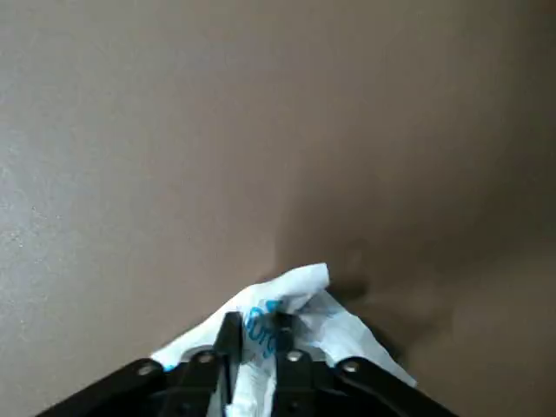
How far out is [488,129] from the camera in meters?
0.138

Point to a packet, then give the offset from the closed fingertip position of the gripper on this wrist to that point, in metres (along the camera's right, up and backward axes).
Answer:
(259,325), offset (0.001, 0.009, 0.023)

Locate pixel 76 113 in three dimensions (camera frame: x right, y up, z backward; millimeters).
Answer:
(-80, 38, -132)

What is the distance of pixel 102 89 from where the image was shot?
130 millimetres

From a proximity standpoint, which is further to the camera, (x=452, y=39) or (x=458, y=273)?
(x=458, y=273)

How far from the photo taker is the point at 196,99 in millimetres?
132

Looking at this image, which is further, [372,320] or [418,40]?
[372,320]

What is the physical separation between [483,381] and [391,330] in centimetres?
6.1

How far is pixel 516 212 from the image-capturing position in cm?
14.8

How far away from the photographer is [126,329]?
0.525 feet

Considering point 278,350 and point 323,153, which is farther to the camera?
point 323,153

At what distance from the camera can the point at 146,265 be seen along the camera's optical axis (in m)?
0.151

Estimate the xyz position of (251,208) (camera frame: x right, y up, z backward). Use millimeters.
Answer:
(-12, 0, -144)

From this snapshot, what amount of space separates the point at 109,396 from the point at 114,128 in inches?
3.79

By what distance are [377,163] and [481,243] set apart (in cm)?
6.3

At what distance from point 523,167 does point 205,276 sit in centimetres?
14.7

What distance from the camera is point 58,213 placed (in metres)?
0.144

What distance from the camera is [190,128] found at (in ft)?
0.441
